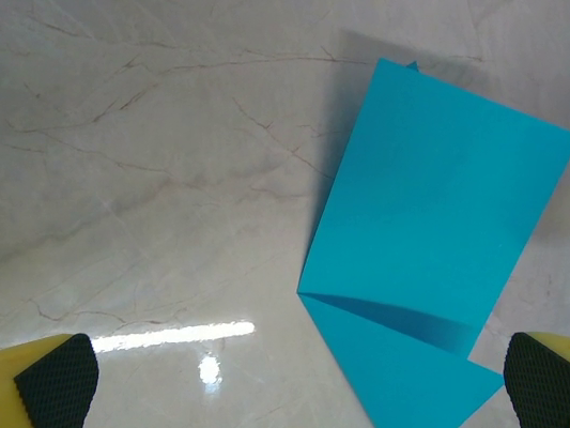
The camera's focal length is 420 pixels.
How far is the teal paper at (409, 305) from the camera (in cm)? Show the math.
Real size: about 15.1 cm
Endpoints: (373, 420), (475, 95)
Apparent size = sqrt((475 - 373)^2 + (420 - 95)^2) = 341 px
Distance from the camera = focal length * real size / apparent size = 420 * 15.1 / 341 = 18.6 cm
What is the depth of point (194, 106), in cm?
13.5
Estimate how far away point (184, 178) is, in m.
0.137
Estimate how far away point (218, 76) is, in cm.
13.8
